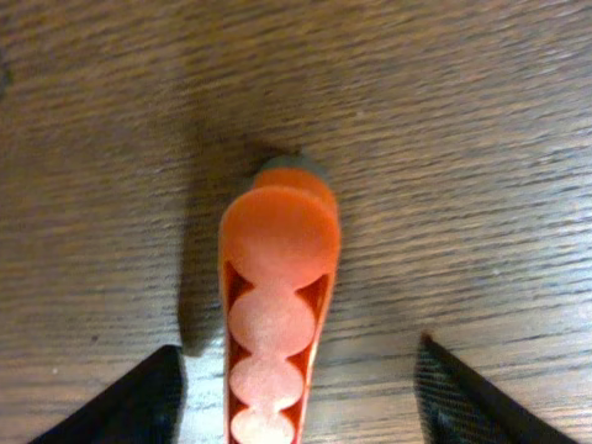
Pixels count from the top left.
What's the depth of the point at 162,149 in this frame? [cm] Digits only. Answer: 7.9
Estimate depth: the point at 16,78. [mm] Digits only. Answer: 76
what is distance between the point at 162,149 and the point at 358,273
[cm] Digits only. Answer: 4.7
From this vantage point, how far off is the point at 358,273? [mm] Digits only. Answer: 86
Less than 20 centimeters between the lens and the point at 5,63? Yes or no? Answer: yes
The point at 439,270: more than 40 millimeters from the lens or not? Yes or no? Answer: yes
